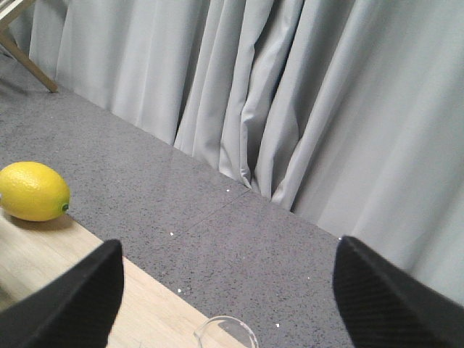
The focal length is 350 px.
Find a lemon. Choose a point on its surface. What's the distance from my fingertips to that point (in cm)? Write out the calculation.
Where the fingertips would meet: pixel (236, 262), depth ≈ 11.7 cm
Lemon: pixel (34, 192), depth ≈ 39.1 cm
Forward = object depth − fingertip depth = 39.1 − 11.7 = 27.4 cm
Right of the fingertips ≈ -21.9 cm
Down from the fingertips ≈ -0.3 cm
Distance = √(forward² + right² + down²) = √(27.4² + (-21.9)² + (-0.3)²) = 35.1 cm
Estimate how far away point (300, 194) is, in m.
0.678
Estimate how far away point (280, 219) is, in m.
0.629
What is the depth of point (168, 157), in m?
0.717
